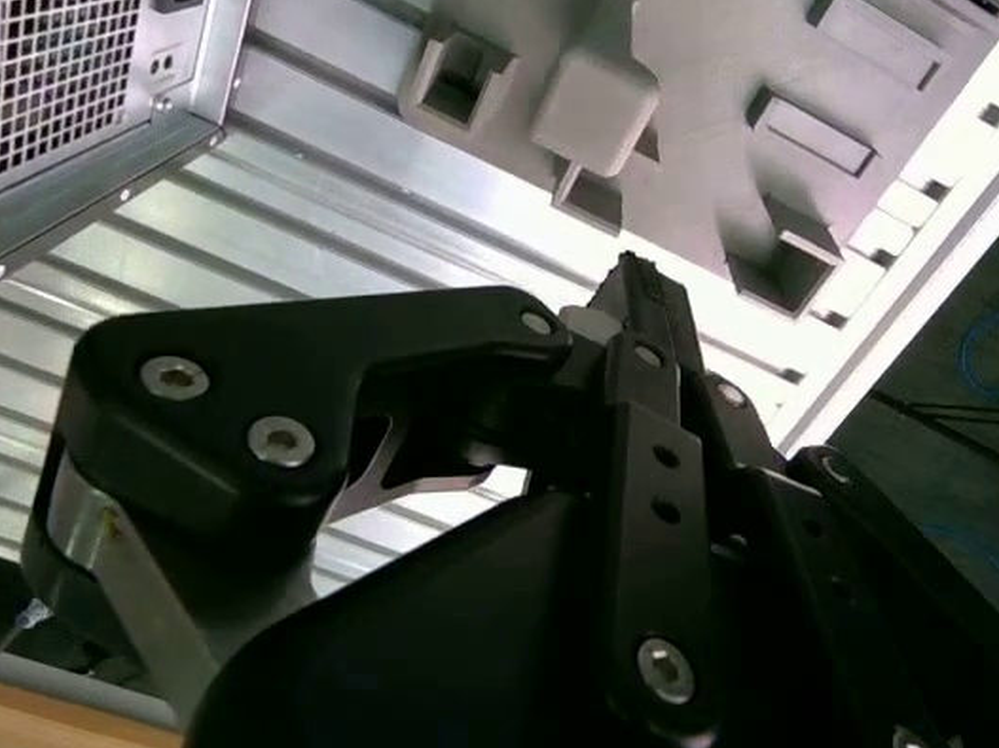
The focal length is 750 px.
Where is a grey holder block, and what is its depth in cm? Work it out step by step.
Location: (844, 16)
Endpoints: (818, 0), (935, 74)
Apparent size = √((935 - 818)² + (74 - 0)²) = 138 px
Physical size ≈ 5.9 cm
Depth = focal length × physical size / apparent size = 750 × 5.9 / 138 = 32.1 cm
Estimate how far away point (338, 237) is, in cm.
37.8
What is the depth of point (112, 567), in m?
0.078
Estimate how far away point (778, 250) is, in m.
0.364
